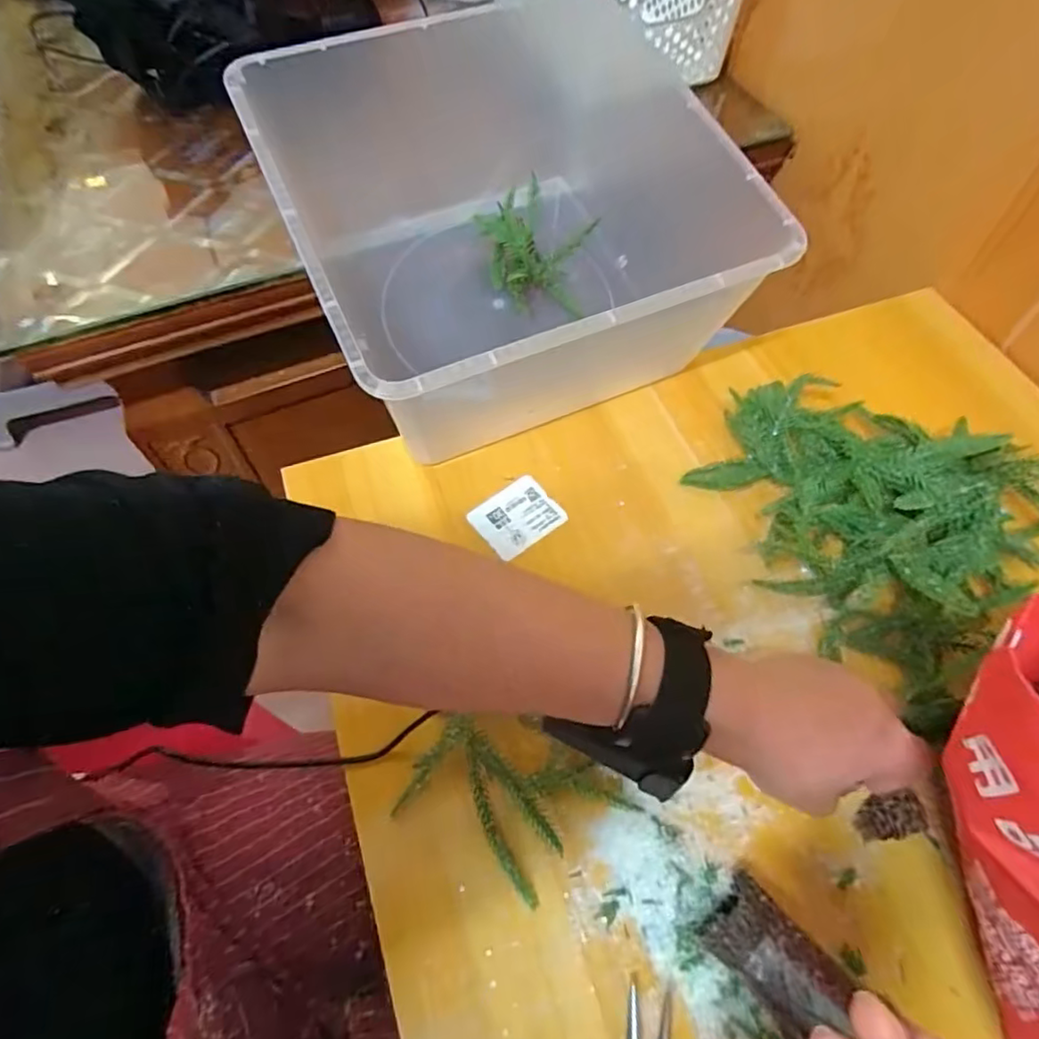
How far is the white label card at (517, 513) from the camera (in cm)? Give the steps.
Edges: (483, 540), (548, 495)
True size ≈ 5.7 cm
Size in pixels = √((548 - 483)² + (540 - 495)²) = 79 px
Focal length ≈ 630 px
Depth = focal length × true size / size in pixels = 630 × 5.7 / 79 = 45.5 cm
